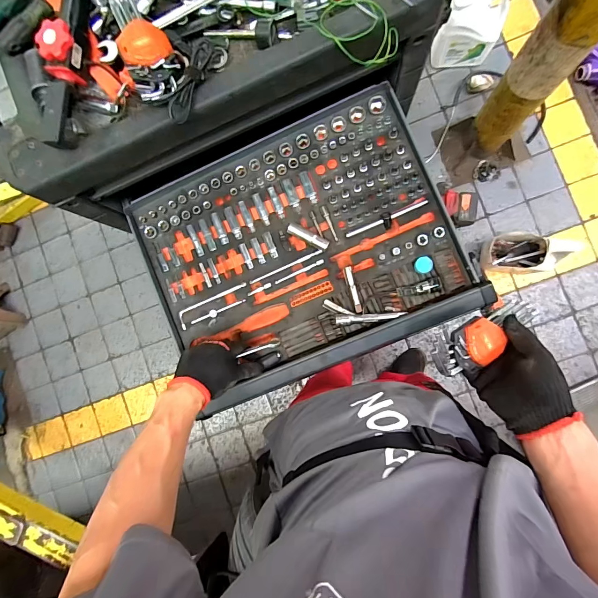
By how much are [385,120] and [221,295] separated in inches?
17.23

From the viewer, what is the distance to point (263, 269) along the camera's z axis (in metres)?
0.649

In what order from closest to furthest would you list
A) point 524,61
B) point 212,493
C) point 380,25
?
1. point 380,25
2. point 524,61
3. point 212,493

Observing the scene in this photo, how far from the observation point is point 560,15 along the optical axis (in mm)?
745

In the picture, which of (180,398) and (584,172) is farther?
(584,172)

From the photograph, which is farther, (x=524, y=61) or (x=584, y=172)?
(x=584, y=172)

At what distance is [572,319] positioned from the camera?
1.304 m

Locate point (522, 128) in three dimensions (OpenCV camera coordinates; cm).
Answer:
(87.2, -66.4, 133.9)

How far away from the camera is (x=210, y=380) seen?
20.92 inches

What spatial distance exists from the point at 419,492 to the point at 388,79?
2.142 feet

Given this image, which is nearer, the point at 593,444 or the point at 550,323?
the point at 593,444

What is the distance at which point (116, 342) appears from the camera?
1550mm

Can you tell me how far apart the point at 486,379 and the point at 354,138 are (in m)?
0.454

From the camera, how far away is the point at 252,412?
1460 millimetres

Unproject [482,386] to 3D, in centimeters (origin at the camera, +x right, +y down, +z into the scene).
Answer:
(25.2, 12.1, 47.3)

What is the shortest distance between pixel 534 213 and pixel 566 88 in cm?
49.7

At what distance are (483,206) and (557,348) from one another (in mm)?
625

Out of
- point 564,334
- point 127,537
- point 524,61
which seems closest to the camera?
point 127,537

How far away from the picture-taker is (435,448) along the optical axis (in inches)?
14.95

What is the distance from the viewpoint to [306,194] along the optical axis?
0.638 metres

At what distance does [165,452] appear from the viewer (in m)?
0.423

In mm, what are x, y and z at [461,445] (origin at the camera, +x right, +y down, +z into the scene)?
(192, 173, 404)

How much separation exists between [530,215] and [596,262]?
296 millimetres
